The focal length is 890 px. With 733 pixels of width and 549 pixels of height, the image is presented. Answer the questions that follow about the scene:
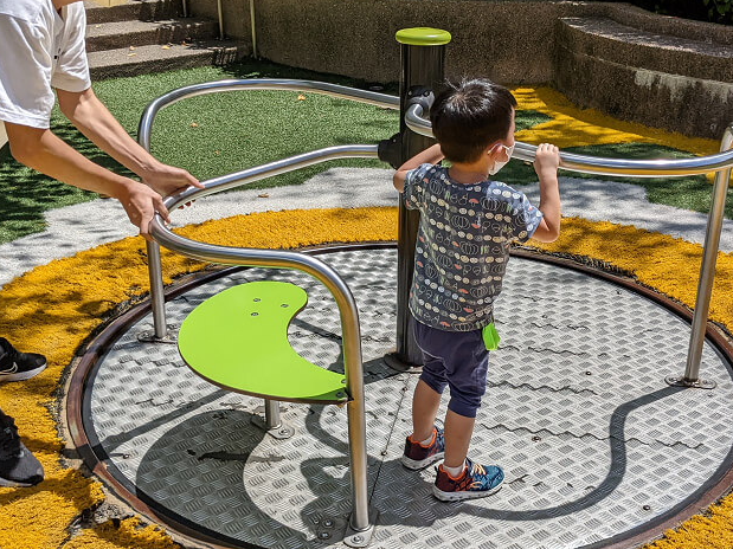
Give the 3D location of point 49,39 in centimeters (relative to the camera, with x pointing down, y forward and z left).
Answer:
(-62, 235, 83)

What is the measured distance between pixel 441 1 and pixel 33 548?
628 cm

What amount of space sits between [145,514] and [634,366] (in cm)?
188

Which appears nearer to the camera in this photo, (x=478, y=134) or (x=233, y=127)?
(x=478, y=134)

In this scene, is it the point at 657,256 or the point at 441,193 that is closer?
the point at 441,193

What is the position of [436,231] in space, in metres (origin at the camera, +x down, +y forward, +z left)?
(-0.12, 2.45, -0.19)

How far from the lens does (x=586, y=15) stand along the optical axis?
24.8 feet

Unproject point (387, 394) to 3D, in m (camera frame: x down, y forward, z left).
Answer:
(0.44, 3.26, -0.08)

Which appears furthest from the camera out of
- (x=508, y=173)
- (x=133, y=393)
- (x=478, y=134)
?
(x=508, y=173)

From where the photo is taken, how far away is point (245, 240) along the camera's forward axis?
4609mm

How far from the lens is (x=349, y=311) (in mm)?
2227

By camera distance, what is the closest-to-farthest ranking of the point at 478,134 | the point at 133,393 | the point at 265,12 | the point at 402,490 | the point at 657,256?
the point at 478,134 → the point at 402,490 → the point at 133,393 → the point at 657,256 → the point at 265,12

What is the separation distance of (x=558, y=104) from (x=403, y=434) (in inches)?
189

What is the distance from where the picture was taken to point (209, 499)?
271 cm

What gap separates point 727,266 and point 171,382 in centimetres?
267

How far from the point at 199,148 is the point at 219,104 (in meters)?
1.23

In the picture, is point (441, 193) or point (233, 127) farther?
point (233, 127)

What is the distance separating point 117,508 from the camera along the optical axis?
8.68 feet

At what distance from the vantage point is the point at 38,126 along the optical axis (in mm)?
2246

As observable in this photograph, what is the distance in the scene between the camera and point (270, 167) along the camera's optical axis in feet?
9.71

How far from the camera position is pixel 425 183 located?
2451 millimetres

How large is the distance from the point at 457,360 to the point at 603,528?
0.65 meters

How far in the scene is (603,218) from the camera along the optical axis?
4.89 metres
